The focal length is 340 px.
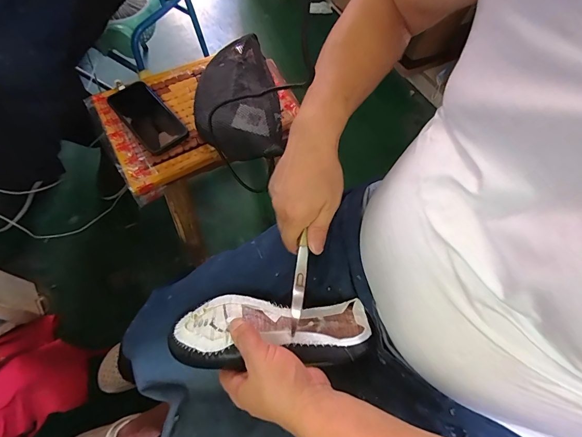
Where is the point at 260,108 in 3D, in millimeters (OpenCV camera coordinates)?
(-55, -193, 581)

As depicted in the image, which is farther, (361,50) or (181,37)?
(181,37)

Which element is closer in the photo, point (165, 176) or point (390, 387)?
point (390, 387)

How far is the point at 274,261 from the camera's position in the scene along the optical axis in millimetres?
433

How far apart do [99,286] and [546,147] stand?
98.7cm

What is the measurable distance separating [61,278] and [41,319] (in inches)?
4.16

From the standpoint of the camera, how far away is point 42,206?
918mm

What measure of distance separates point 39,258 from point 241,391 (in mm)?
854

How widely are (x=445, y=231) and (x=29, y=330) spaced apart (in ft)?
3.209

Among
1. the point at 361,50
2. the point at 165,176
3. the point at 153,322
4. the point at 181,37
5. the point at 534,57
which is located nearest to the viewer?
the point at 534,57

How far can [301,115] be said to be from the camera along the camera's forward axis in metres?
0.366

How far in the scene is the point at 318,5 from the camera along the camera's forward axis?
137.5cm

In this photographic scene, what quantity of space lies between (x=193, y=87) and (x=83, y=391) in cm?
75.6

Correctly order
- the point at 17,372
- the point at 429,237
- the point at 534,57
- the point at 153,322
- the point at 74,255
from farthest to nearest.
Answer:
1. the point at 74,255
2. the point at 17,372
3. the point at 153,322
4. the point at 429,237
5. the point at 534,57

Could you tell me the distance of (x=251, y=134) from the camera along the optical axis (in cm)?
57.3

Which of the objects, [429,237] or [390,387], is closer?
[429,237]

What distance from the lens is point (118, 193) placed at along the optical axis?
1.001 meters

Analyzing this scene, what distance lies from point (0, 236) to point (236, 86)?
809 millimetres

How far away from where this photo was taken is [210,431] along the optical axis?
39.5cm

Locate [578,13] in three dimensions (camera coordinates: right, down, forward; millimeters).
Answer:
(153, -110, 178)

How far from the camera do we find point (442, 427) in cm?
33.9

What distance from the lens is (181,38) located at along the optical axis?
1268mm

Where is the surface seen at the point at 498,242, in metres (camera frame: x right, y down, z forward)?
(0.143, 0.016, 0.236)
